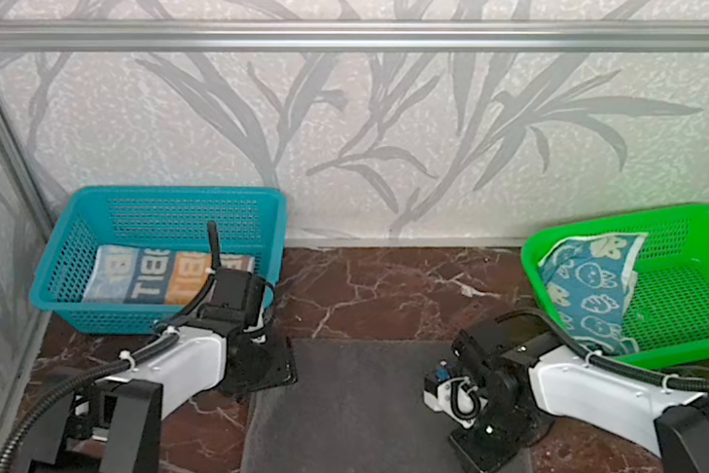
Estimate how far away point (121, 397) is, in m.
0.554
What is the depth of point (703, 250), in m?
1.187
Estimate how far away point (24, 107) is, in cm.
106.7
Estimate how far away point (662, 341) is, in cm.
110.8
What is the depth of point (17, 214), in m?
1.161
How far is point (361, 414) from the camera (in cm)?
101.6
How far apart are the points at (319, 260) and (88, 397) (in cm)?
67.4
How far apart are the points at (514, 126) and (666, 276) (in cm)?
36.6
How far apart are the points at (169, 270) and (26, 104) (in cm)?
32.2
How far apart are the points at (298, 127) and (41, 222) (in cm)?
46.3
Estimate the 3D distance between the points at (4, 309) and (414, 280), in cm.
65.6
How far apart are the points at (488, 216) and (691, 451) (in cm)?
76.0
